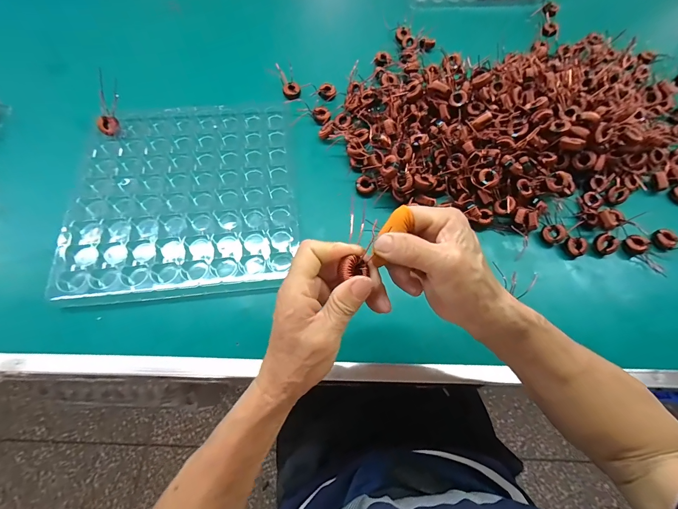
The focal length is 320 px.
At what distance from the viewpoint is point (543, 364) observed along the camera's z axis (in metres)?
0.269

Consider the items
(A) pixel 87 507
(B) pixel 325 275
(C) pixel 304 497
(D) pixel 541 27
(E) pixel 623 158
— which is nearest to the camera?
(B) pixel 325 275

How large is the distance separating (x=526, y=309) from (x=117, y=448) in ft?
3.775

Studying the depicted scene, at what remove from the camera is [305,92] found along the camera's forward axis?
501 millimetres

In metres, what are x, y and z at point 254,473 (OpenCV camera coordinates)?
(-0.070, 0.181, 0.261)

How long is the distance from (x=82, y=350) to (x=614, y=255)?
667 mm

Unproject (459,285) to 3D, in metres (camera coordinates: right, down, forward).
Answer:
(0.088, 0.023, 0.231)

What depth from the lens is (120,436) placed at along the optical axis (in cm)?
92.9

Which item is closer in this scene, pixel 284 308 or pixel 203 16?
pixel 284 308

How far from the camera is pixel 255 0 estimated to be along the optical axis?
2.527ft

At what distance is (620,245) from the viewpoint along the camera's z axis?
0.428m

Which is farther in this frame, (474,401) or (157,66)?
(157,66)

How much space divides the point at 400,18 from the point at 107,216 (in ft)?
1.979

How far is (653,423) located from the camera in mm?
272

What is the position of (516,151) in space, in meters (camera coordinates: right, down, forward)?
(0.242, -0.141, 0.434)

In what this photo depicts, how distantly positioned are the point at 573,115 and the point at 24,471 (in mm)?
1500

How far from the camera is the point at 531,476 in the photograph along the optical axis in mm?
941

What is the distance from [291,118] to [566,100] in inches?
15.32

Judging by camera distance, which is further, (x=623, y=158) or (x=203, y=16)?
(x=203, y=16)

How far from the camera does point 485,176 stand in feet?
1.343

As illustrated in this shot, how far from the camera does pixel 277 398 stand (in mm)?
244

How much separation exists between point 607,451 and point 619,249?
26.9 centimetres

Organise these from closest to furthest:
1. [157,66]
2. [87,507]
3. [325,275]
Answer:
[325,275], [157,66], [87,507]
